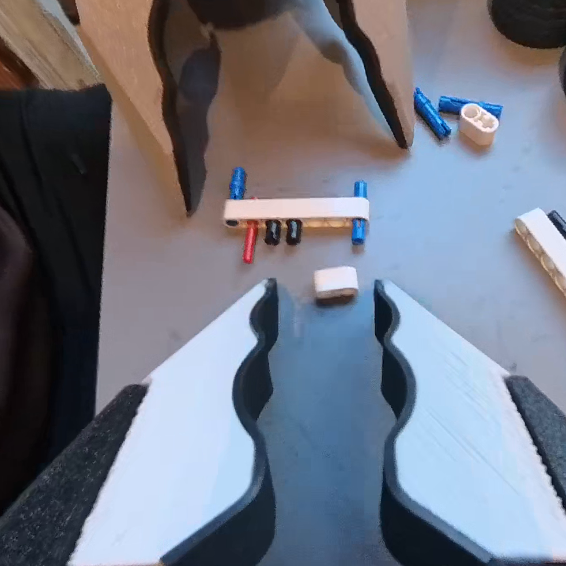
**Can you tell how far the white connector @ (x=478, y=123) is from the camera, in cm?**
17.2cm.

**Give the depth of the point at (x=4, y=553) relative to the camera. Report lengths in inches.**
2.5in.

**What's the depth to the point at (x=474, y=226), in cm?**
16.5cm.

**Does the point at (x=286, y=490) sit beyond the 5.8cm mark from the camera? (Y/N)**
Y.

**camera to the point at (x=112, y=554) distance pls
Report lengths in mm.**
62mm.

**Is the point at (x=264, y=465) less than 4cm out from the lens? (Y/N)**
N.

